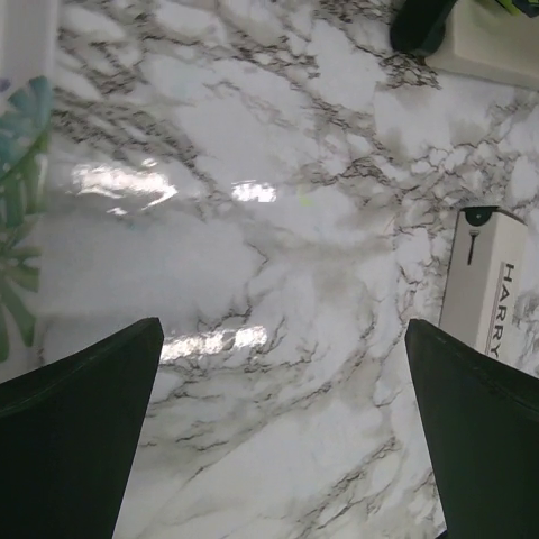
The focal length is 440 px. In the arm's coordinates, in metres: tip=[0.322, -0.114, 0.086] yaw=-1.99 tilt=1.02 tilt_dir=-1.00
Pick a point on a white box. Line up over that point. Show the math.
White box: pixel (490, 240)
Where the gripper would land: (187, 307)
Offset right in the picture ≈ 0.235 m
Offset up in the picture ≈ 0.029 m
Picture right, in the arm's axes = (cos(yaw), sin(yaw)) = (cos(-1.99), sin(-1.99)) = (-0.407, -0.913)
Picture up, in the arm's axes = (-sin(yaw), cos(yaw)) = (0.913, -0.407)
Move = offset right × picture right + offset up × picture up = 0.235 × (-0.407, -0.913) + 0.029 × (0.913, -0.407) = (-0.069, -0.226) m
Goal = tip + move = (0.322, -0.114) + (-0.069, -0.226) = (0.253, -0.340) m
Length of the move = √((-0.069)² + (-0.226)²) = 0.236 m
Lined up already (within 0.02 m)? 0.236 ≥ 0.02, so no
